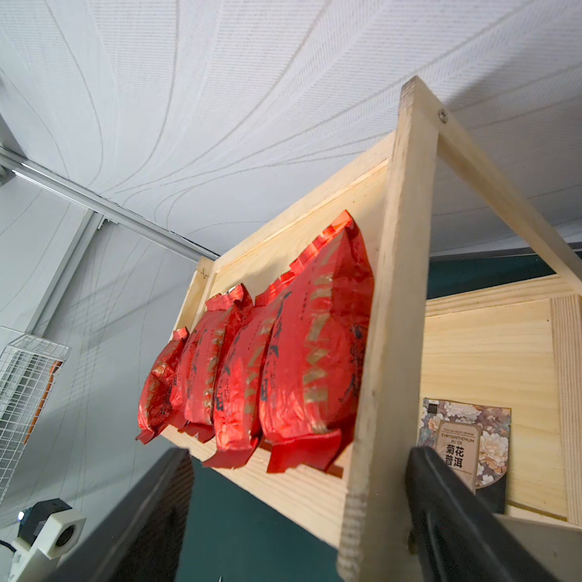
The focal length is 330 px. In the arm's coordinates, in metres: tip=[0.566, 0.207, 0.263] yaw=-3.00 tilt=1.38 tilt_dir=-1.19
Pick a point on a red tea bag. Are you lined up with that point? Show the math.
Red tea bag: pixel (311, 374)
Where the gripper would land if lowered vertically: (327, 481)
Gap right in the picture ≈ 0.008 m (as if seen from straight overhead; perspective puts the point's pixel left of the landing spot)
Gap up in the picture ≈ 0.026 m
Picture right, in the arm's axes = (cos(yaw), sin(yaw)) = (cos(-3.00), sin(-3.00)) = (-0.990, -0.141)
Picture up, in the arm's axes = (-sin(yaw), cos(yaw)) = (0.141, -0.990)
Move = gap right × picture right + gap up × picture up = 0.008 × (-0.990, -0.141) + 0.026 × (0.141, -0.990) = (-0.004, -0.027) m
Target = tip + move = (0.566, 0.207) + (-0.004, -0.027) = (0.562, 0.180) m
Length of the move = √((-0.004)² + (-0.027)²) = 0.027 m
Lined up (within 0.02 m)? 0.027 ≥ 0.02, so no
